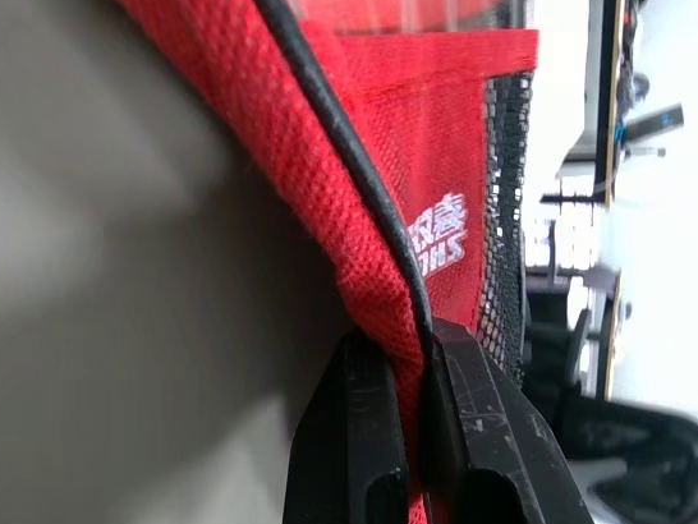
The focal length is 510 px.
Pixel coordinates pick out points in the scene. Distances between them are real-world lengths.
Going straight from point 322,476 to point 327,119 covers 43 millimetres.
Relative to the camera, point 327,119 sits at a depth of 60 millimetres.
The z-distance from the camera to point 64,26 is 67 millimetres.
